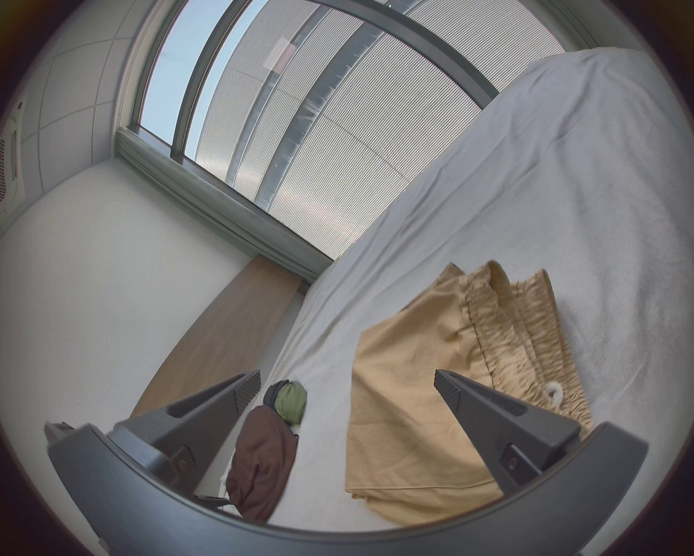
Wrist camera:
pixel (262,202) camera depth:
121.6 cm.
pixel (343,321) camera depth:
50.4 cm.
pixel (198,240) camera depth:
114.9 cm.
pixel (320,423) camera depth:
30.5 cm.
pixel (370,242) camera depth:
78.4 cm.
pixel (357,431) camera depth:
17.2 cm.
